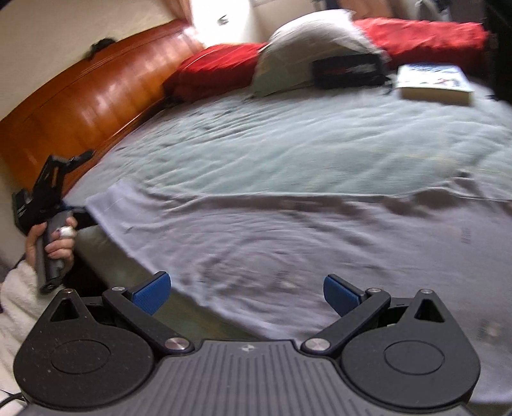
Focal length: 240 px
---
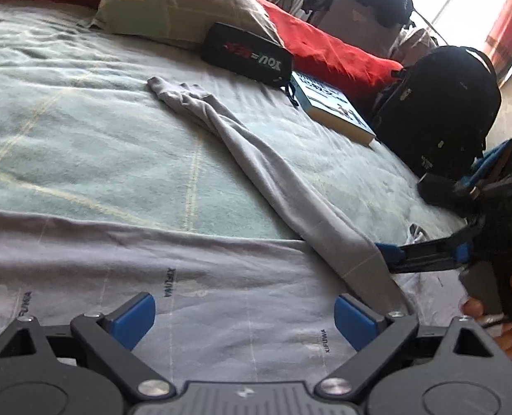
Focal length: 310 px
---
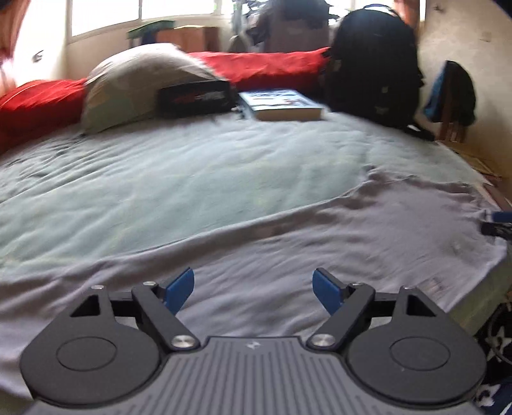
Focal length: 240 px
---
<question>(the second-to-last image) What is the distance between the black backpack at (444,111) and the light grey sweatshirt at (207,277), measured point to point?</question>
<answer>approximately 84.7 cm</answer>
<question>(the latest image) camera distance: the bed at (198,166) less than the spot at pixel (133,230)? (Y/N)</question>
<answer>N</answer>
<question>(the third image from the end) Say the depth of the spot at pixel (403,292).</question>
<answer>approximately 15.8 cm</answer>
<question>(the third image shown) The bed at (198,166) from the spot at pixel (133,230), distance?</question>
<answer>approximately 15.0 cm</answer>
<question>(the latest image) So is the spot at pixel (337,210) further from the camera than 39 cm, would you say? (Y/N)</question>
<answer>N</answer>
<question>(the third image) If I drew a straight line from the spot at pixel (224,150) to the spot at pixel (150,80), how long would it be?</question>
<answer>approximately 37.9 cm</answer>
